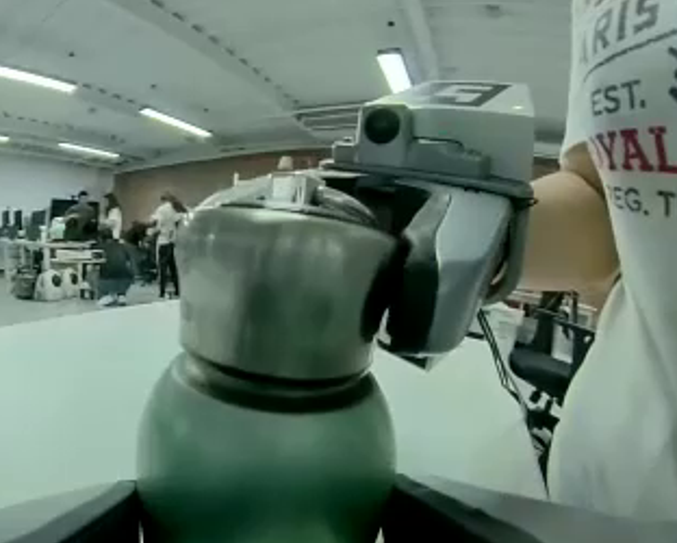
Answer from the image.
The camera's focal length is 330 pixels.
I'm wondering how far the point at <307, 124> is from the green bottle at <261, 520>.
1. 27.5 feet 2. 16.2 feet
2
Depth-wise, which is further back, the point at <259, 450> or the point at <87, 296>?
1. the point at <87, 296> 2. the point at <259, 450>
1
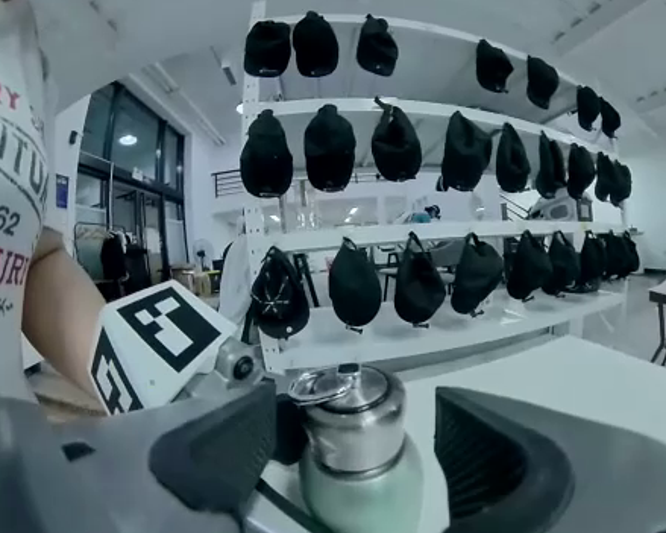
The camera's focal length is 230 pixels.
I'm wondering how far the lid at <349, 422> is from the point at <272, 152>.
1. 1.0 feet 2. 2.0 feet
2
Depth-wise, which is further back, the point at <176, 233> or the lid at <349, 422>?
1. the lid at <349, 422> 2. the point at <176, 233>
2
